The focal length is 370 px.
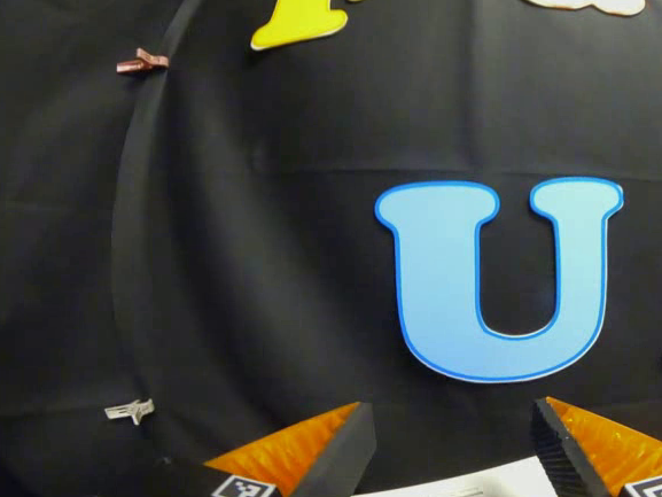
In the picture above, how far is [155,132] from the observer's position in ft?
2.20

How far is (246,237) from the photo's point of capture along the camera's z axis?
1.941 feet

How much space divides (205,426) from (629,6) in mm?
1180

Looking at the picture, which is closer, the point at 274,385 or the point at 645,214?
the point at 645,214

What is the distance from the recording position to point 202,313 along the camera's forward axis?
634 mm

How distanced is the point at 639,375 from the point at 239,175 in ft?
2.36

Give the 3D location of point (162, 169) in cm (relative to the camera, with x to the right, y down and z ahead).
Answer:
(-34.8, -16.6, 66.6)

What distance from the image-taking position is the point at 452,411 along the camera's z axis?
0.46m

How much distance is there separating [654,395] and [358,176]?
0.58m

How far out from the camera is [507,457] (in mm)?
423

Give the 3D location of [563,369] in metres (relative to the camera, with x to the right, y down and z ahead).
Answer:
(0.299, 0.193, 0.396)

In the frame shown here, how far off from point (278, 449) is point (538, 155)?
18.85 inches

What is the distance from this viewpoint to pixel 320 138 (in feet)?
1.80

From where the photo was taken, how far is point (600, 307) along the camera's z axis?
37.7cm

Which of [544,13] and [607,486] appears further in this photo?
[544,13]

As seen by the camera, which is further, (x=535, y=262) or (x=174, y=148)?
(x=174, y=148)

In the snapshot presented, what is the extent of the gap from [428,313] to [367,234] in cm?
15.1

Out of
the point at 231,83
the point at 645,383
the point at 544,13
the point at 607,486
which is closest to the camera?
the point at 607,486

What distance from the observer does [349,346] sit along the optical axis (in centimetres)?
53.0

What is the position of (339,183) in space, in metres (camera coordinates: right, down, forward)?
(0.009, -0.108, 0.535)

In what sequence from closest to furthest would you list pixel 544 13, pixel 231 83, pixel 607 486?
1. pixel 607 486
2. pixel 544 13
3. pixel 231 83

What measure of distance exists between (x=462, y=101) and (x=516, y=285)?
1.003 feet

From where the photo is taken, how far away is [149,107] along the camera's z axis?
2.206ft
